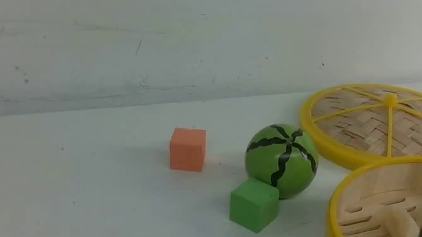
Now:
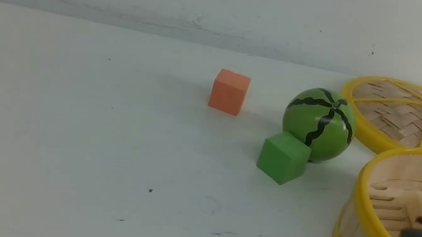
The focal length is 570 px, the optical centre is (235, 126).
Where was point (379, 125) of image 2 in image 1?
[343, 140]
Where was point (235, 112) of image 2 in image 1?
[197, 168]
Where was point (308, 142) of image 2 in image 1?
[274, 183]
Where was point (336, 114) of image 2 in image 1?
[293, 148]
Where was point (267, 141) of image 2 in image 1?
[233, 193]
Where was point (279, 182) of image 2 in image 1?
[255, 231]
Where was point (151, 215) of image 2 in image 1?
out of view
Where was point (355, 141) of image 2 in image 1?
[323, 163]
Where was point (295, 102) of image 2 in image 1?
[252, 146]
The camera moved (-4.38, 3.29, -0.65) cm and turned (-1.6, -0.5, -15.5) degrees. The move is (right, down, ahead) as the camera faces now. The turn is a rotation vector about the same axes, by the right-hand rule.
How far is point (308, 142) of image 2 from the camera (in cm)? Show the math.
Same point in image 1: (274, 183)
Lens distortion: small
Corrected for the turn = (274, 183) rotated by (1.6, 0.5, 15.5) degrees = (264, 176)
Parallax in x = 264 - 308 = -44 px
Pixels from centre = 264 - 235 = 29 px
Depth = (focal length * move right - pixels from centre * move ahead) / parallax = (570 * (-4.38) - 29 * (-0.65)) / (-44) = (-2496.6 - (-18.85)) / (-44) = -2477.75 / (-44) = 56.3 cm
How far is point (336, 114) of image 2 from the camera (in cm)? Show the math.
Same point in image 1: (293, 148)
Lens distortion: small
Corrected for the turn = (293, 148) rotated by (1.6, 0.5, 15.5) degrees = (292, 148)
Parallax in x = 292 - 336 = -44 px
Pixels from centre = 292 - 235 = 57 px
Depth = (focal length * move right - pixels from centre * move ahead) / parallax = (570 * (-4.38) - 57 * (-0.65)) / (-44) = (-2496.6 - (-37.05)) / (-44) = -2459.55 / (-44) = 55.9 cm
